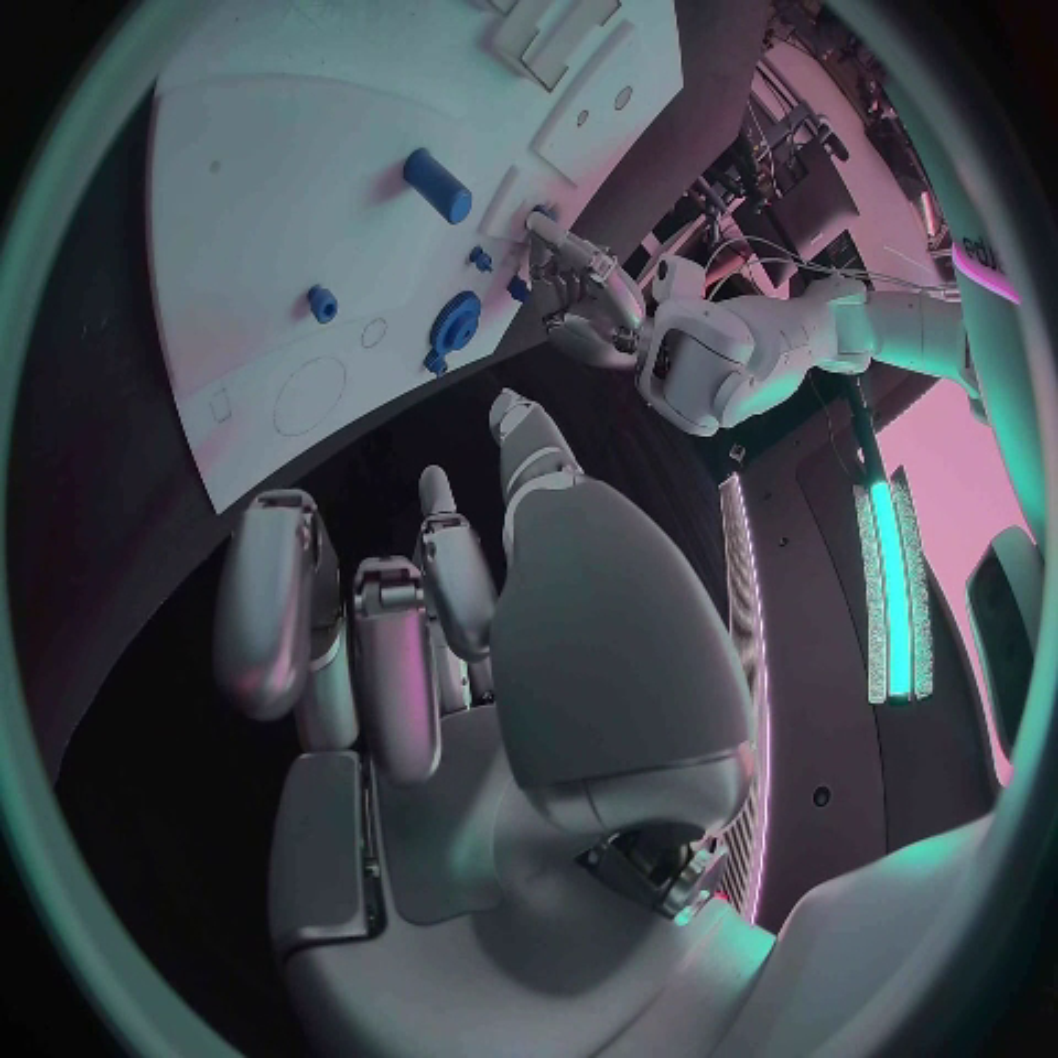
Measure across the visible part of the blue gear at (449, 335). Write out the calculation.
Real span ≈ 7.6 cm
Edge pixels: (428, 367), (476, 295)
Span in the image = √((476 - 428)² + (367 - 295)²) = 87 px
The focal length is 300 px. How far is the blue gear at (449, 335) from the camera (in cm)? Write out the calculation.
Depth = focal length · real span / span in the image = 300 · 7.6 / 87 = 26.2 cm
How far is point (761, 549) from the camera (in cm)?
163.2
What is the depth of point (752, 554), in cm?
168.4
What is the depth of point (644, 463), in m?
1.480
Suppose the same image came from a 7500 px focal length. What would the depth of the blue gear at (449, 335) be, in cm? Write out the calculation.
Depth = focal length · real span / span in the image = 7500 · 7.6 / 87 = 655.2 cm
